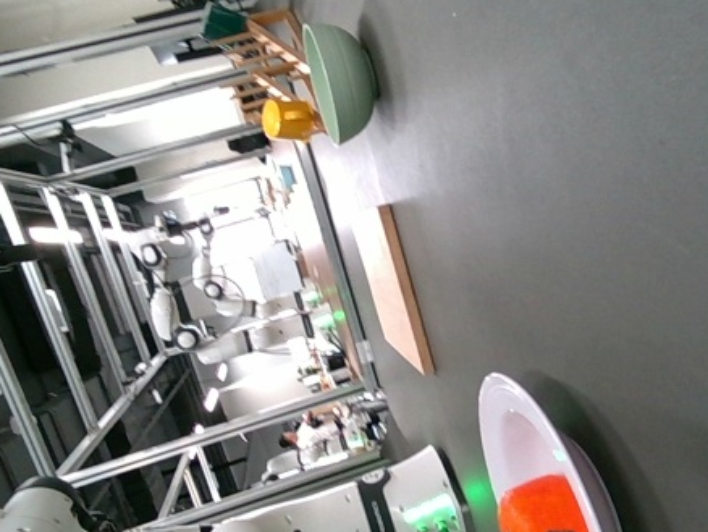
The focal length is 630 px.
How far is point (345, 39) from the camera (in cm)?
66.3
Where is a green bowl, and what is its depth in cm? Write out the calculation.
Location: (340, 62)
Edges: (332, 24), (354, 135)
Span in the image = √((354 − 332)² + (135 − 24)²) = 113 px
True span ≈ 11.7 cm
Depth = focal length × true span ÷ span in the image = 630 × 11.7 ÷ 113 = 65.2 cm
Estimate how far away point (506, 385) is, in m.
0.436
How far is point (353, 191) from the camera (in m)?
1.078
